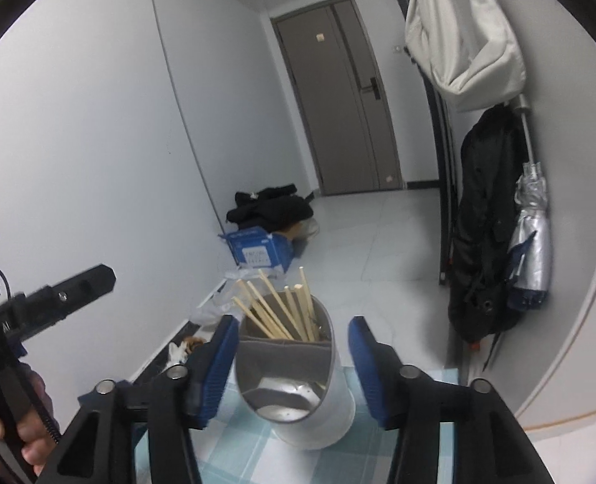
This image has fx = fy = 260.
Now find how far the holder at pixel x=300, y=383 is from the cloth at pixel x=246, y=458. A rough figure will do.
15 cm
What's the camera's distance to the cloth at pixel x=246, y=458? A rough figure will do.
24 cm
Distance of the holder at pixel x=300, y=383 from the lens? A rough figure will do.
24 cm
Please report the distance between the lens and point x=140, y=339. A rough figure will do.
89 cm
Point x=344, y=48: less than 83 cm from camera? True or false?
False
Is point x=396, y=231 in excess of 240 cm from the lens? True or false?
False
